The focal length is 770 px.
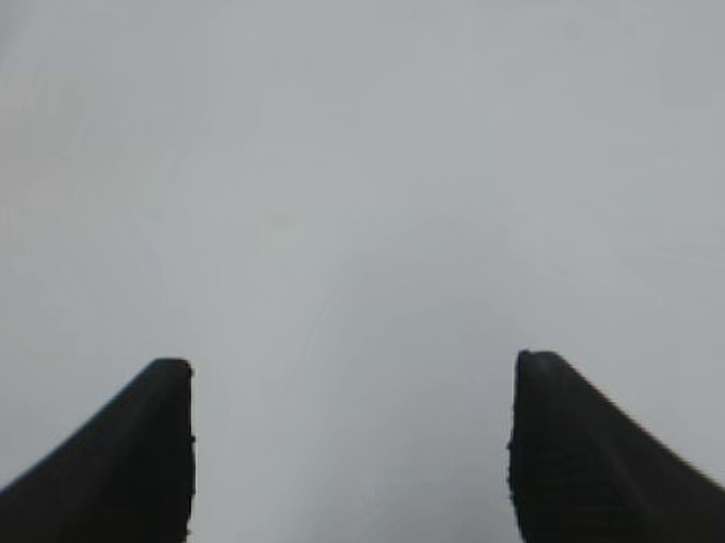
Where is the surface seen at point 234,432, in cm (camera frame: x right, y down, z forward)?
(-6.1, 7.6, 36.7)

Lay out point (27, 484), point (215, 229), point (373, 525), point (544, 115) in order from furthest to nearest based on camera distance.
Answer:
point (544, 115) → point (215, 229) → point (373, 525) → point (27, 484)

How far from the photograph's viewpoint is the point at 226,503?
348 mm

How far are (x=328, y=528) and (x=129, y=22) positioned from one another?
1.193 ft

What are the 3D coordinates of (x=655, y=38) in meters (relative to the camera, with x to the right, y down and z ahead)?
(0.205, -0.163, 0.536)

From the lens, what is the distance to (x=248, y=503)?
0.349m

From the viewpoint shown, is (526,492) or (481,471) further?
(481,471)

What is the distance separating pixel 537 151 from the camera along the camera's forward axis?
0.472 m

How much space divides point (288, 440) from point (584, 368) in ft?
0.503

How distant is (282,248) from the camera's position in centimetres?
42.5

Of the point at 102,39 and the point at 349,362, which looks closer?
the point at 349,362

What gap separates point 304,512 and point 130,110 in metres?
0.272

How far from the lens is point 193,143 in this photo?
18.30 inches

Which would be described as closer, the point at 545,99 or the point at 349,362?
the point at 349,362

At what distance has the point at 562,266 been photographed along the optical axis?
1.397 ft

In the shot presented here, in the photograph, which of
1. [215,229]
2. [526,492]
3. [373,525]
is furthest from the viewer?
[215,229]

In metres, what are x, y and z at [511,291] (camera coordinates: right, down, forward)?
(0.080, 0.011, 0.415)

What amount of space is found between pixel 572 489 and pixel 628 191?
1.292 ft

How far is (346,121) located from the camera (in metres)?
0.480

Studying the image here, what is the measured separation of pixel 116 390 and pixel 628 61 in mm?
389

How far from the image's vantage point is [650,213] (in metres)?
0.449

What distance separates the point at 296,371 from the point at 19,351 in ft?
0.450

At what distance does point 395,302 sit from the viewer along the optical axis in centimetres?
40.9
